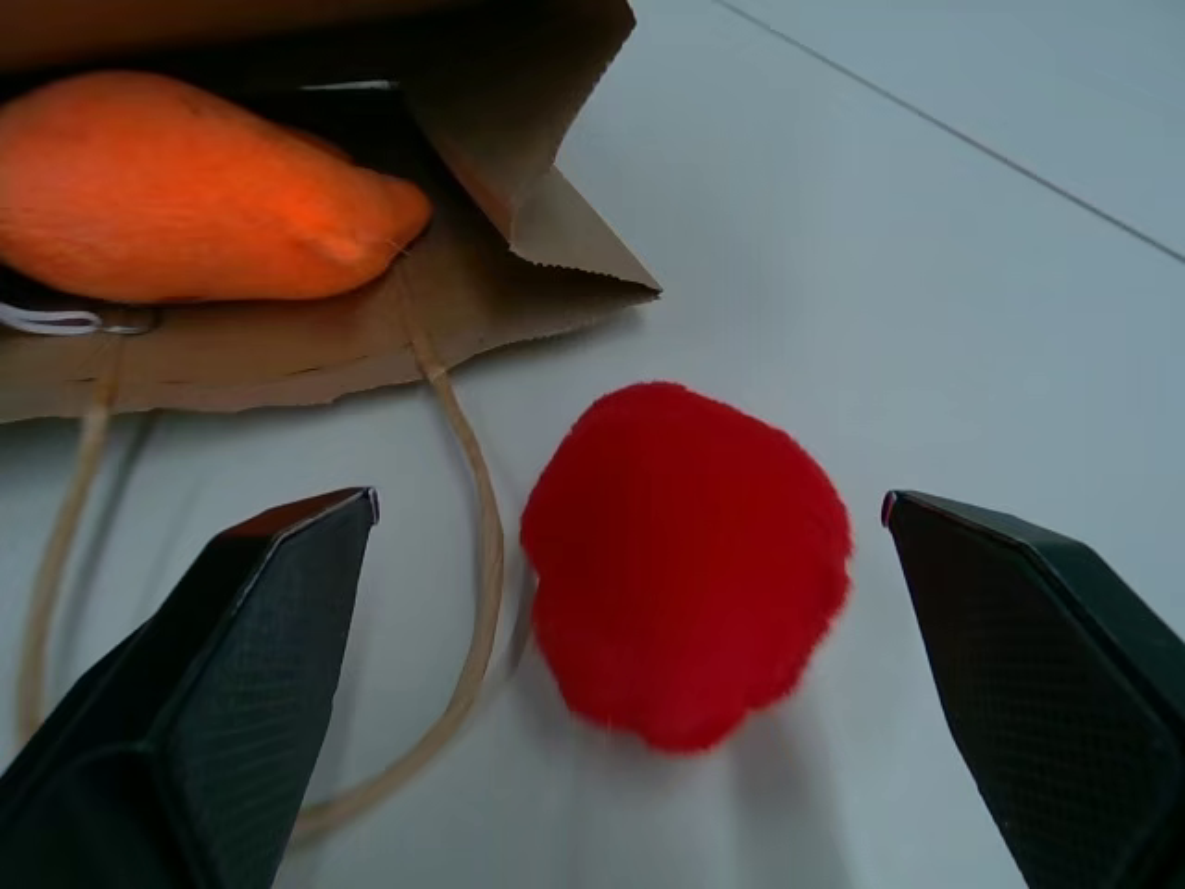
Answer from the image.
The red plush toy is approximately 5.3 centimeters in width.
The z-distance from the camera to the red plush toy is 10.9 centimeters.
